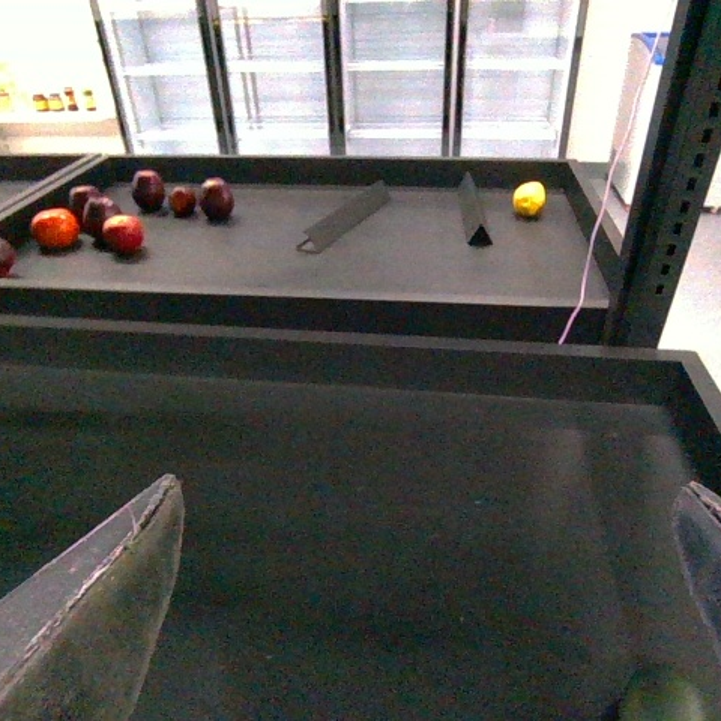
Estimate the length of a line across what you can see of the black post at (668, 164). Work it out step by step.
Physical size: about 7.3 cm
Opposite edges: (645, 157), (711, 179)
Size in the image = sqrt((711 - 645)^2 + (179 - 157)^2) = 70 px
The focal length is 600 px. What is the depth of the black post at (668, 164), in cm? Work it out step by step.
Depth = focal length * physical size / size in the image = 600 * 7.3 / 70 = 62.6 cm
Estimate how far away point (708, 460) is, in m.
0.636
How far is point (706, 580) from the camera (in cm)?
9.2
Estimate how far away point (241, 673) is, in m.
0.479
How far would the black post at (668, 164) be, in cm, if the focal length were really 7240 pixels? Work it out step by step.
Depth = focal length * physical size / size in the image = 7240 * 7.3 / 70 = 755.0 cm
